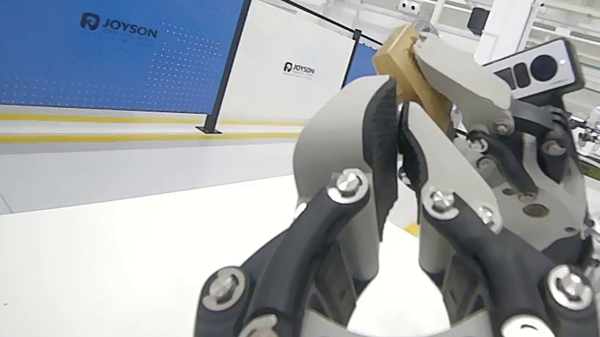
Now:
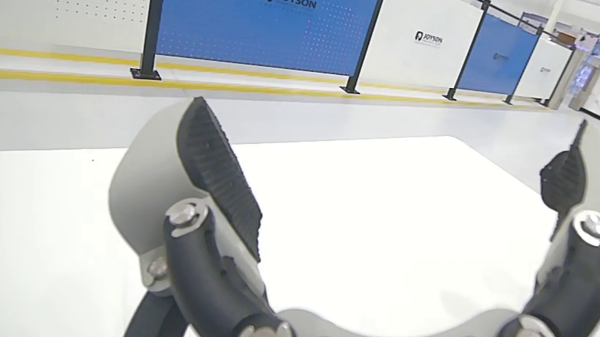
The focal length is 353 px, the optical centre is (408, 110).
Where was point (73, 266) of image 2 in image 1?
out of view
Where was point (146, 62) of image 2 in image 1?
out of view
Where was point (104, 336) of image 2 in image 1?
out of view
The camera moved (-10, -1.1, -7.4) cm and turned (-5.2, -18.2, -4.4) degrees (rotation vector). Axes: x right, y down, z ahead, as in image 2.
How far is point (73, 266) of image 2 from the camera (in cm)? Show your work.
Match in image 1: out of view, so can't triangulate
Depth ~ 28.6 cm
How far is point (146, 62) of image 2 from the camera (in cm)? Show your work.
Match in image 1: out of view, so can't triangulate
Depth ~ 192.4 cm
